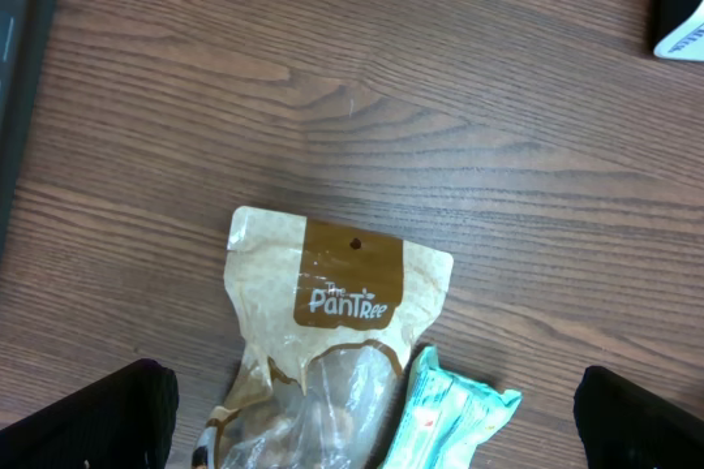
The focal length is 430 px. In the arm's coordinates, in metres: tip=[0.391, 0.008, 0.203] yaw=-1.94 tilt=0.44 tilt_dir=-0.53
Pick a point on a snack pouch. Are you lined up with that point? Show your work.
Snack pouch: at (337, 287)
Going straight down, the gripper lands at: (350, 287)
Offset right in the image ≈ -0.009 m
Offset up in the image ≈ 0.000 m
Image right, in the arm's axes = (cos(yaw), sin(yaw)) = (cos(-1.94), sin(-1.94)) = (-0.361, -0.933)
Image up, in the arm's axes = (-sin(yaw), cos(yaw)) = (0.933, -0.361)
Move = offset right * image right + offset up * image up = -0.009 * (-0.361, -0.933) + 0.000 * (0.933, -0.361) = (0.003, 0.008) m
New position = tip + move = (0.391, 0.008) + (0.003, 0.008) = (0.394, 0.016) m
Distance to move = sqrt(0.003^2 + 0.008^2) = 0.009 m
Lined up (within 0.02 m)? 0.009 < 0.02, so yes
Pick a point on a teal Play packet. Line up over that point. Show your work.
Teal Play packet: at (458, 411)
Going straight down, the gripper lands at: (350, 287)
Offset right in the image ≈ 0.071 m
Offset up in the image ≈ -0.085 m
Image right, in the arm's axes = (cos(yaw), sin(yaw)) = (cos(-1.94), sin(-1.94)) = (-0.361, -0.933)
Image up, in the arm's axes = (-sin(yaw), cos(yaw)) = (0.933, -0.361)
Move = offset right * image right + offset up * image up = 0.071 * (-0.361, -0.933) + (-0.085) * (0.933, -0.361) = (-0.105, -0.036) m
New position = tip + move = (0.391, 0.008) + (-0.105, -0.036) = (0.286, -0.028) m
Distance to move = sqrt((-0.105)^2 + (-0.036)^2) = 0.111 m
Lined up before moving (within 0.02 m)? 0.111 >= 0.02, so no
